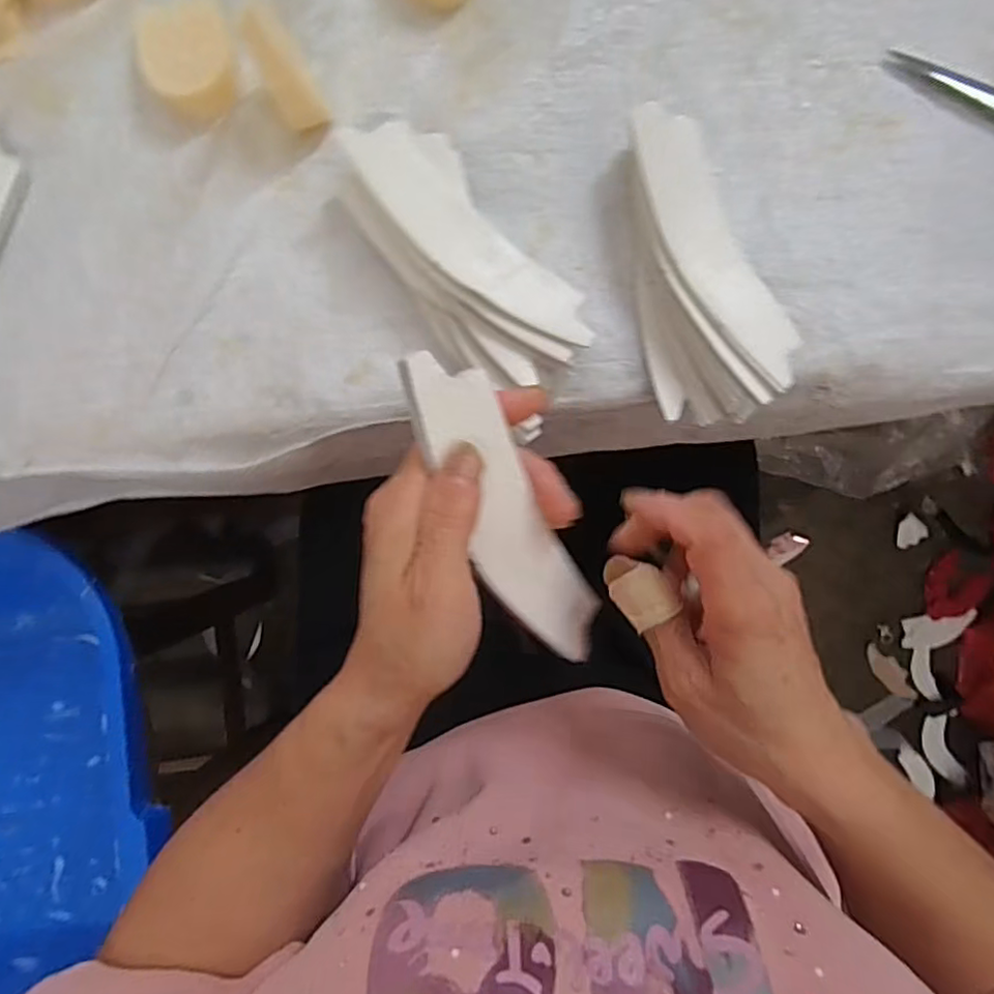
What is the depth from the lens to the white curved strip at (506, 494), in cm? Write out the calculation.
Edges: (421, 351), (573, 662)
Actual size across the view ≈ 13.9 cm
Size in the image = √((573 − 421)² + (662 − 351)²) = 346 px
Focal length ≈ 630 px
Distance from the camera = focal length × actual size / size in the image = 630 × 13.9 / 346 = 25.3 cm
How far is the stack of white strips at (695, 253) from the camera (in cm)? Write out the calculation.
Edges: (652, 102), (742, 421)
Actual size across the view ≈ 17.2 cm
Size in the image = √((742 − 652)² + (421 − 102)²) = 331 px
Distance from the camera = focal length × actual size / size in the image = 630 × 17.2 / 331 = 32.7 cm
